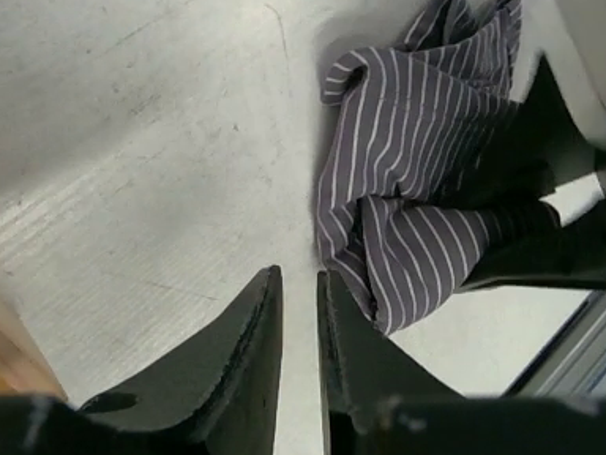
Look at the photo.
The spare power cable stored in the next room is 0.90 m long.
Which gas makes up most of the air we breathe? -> Nitrogen makes up most of the air, at about 78 percent.
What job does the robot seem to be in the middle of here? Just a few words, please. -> Handling a striped cloth
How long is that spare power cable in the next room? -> The spare power cable is 0.90 m long.
Give me the range from the camera to the surface at (471,94). -> about 26.0 centimetres
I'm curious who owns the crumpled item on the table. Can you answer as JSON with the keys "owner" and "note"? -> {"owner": null, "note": "The photo can't show who owns it, so I can't tell."}
What distance separates the spot near (414,160) from the camera? -> about 26.0 centimetres
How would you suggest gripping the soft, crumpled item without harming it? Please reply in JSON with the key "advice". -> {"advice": "Pinch it gently by an edge or corner, lift slowly, and avoid yanking so it doesn't snag or tear."}
Where along the depth axis is the surface at (284,305), counting from the camera? -> about 26.2 centimetres
